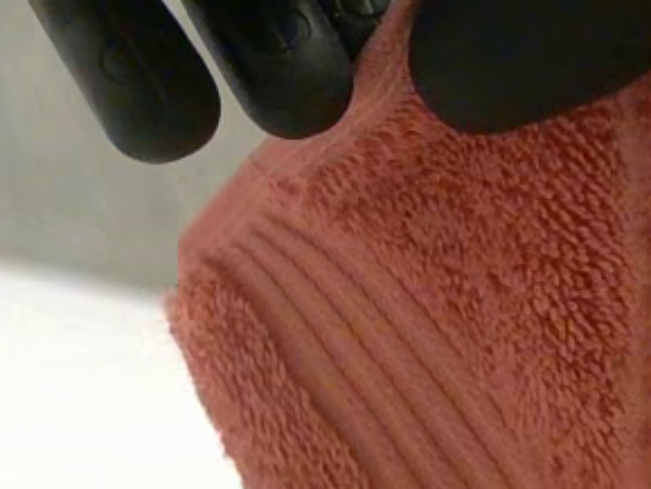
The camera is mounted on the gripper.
depth from camera for pixel x=102, y=404
Roughly 49.7 centimetres.
What is the direct line distance between pixel x=37, y=192 and pixel x=145, y=174?
Roughly 7.4 centimetres.
Estimate the distance from the camera to pixel x=3, y=221.
Roughly 63.4 centimetres.
